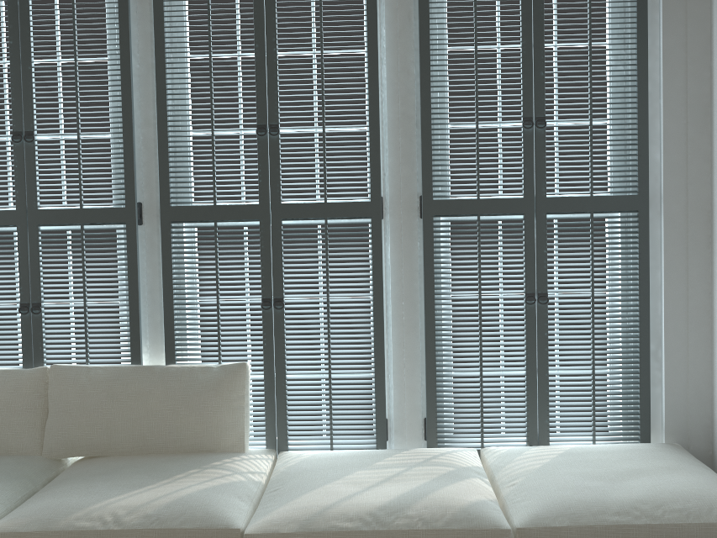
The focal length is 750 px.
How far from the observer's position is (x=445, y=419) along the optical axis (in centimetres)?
293

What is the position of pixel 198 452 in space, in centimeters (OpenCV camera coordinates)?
(-60, 69, 280)

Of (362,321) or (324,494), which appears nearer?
(324,494)

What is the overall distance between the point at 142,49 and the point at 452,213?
1378 millimetres

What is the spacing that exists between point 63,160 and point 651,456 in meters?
2.44

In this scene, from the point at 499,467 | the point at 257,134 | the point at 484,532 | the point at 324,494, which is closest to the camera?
the point at 484,532

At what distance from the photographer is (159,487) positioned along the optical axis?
2.45m

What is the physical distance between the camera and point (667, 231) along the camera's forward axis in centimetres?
287

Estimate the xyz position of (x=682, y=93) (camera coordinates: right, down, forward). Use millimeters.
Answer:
(1237, -668, 2834)

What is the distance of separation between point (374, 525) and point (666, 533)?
2.75 feet

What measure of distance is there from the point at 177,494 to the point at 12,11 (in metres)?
1.94

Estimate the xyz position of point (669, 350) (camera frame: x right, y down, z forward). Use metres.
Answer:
(1.20, 0.32, 2.90)

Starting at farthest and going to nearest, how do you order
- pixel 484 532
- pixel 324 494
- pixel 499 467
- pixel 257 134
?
pixel 257 134, pixel 499 467, pixel 324 494, pixel 484 532

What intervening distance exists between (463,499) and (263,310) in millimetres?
1074

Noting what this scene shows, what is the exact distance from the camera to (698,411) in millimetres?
2906

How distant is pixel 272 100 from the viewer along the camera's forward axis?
2854 mm

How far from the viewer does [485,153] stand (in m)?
2.85

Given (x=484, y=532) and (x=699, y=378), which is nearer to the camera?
(x=484, y=532)

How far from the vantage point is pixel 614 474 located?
8.14 feet

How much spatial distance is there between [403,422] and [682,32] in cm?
185

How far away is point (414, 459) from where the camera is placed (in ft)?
8.74

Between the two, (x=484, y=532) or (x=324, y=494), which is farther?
(x=324, y=494)

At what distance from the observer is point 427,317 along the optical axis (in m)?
2.89
